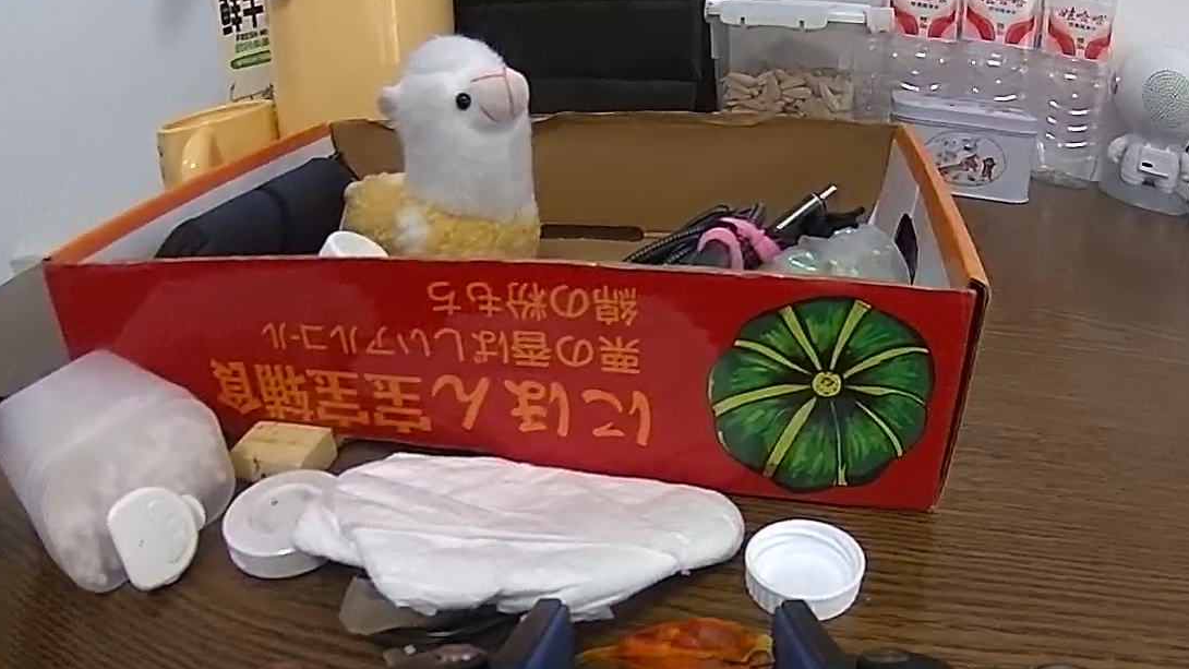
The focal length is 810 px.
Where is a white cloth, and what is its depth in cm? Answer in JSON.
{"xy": [519, 525], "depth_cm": 19.4}
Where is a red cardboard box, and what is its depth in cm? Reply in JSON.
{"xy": [508, 361], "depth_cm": 22.1}
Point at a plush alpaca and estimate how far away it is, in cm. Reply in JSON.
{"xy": [459, 143], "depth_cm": 29.3}
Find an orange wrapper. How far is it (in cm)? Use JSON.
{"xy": [677, 653], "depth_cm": 16.9}
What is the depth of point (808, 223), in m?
0.268
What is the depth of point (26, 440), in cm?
19.3
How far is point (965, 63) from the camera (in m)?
0.548
